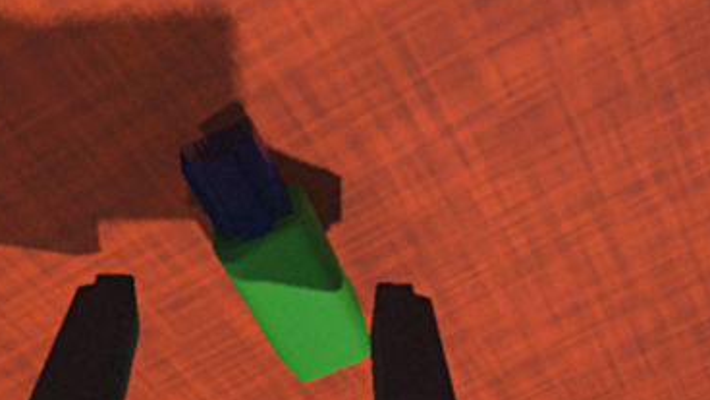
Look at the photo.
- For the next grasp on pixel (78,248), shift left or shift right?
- left
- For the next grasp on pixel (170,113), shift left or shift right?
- left
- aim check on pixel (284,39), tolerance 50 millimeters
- yes
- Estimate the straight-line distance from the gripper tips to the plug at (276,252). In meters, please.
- The plug at (276,252) is 0.009 meters away.
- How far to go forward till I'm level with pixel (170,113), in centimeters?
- Approximately 1.8 centimeters.
